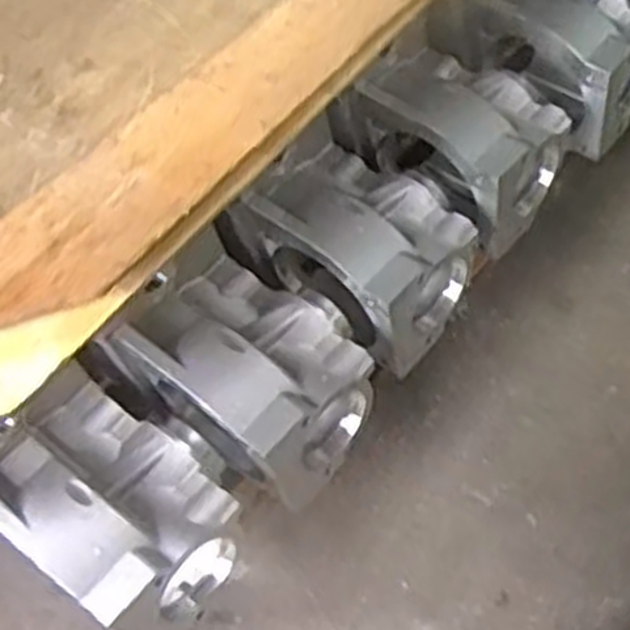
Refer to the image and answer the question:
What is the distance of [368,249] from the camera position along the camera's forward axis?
83.7 centimetres

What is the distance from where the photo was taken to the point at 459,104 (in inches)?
35.13

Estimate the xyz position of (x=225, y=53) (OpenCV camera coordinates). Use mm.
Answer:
(-62, -188, 700)

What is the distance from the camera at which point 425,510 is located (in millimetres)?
1033

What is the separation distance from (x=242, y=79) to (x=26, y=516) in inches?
14.25

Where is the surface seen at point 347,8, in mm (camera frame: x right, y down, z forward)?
(25, -223, 701)

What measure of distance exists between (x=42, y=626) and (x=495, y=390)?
54.0 centimetres

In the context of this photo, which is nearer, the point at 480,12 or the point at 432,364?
the point at 480,12

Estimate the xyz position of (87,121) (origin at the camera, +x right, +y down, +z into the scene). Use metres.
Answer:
(-0.156, -0.135, 0.688)

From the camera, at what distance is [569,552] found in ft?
3.194

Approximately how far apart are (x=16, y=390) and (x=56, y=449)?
191mm

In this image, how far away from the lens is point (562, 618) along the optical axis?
0.927m

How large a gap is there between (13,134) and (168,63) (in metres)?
0.118

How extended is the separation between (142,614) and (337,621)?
0.277 meters

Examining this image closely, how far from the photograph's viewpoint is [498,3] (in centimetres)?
94.6

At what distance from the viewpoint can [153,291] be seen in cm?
82.4

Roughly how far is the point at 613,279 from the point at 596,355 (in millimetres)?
107

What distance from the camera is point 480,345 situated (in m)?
1.124

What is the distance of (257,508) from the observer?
3.430 feet
